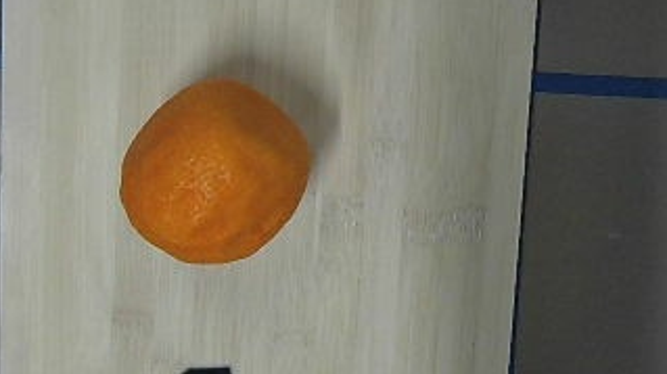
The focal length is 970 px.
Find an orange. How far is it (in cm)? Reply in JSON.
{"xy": [218, 170], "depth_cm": 38.6}
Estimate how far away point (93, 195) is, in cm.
45.8
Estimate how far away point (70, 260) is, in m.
0.46
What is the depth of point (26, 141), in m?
0.45
